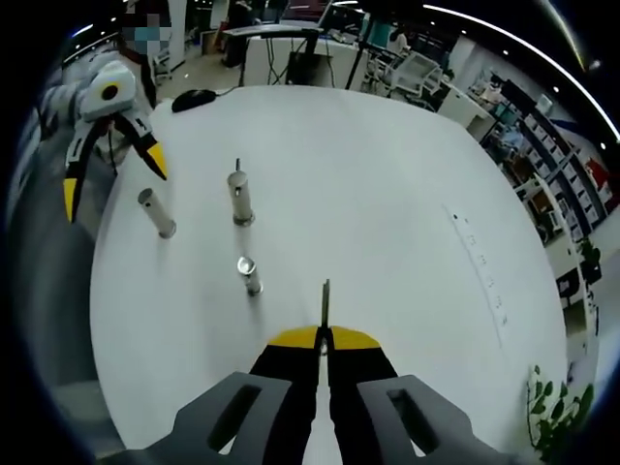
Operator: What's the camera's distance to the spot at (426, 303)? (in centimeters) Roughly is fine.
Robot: 22 centimeters
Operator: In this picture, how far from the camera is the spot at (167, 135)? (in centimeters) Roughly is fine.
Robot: 28 centimeters
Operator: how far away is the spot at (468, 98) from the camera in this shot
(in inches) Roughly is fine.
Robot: 78 inches
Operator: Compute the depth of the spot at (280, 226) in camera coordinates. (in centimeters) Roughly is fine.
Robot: 23 centimeters
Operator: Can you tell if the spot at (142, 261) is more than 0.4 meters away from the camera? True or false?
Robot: False
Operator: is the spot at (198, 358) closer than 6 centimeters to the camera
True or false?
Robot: False
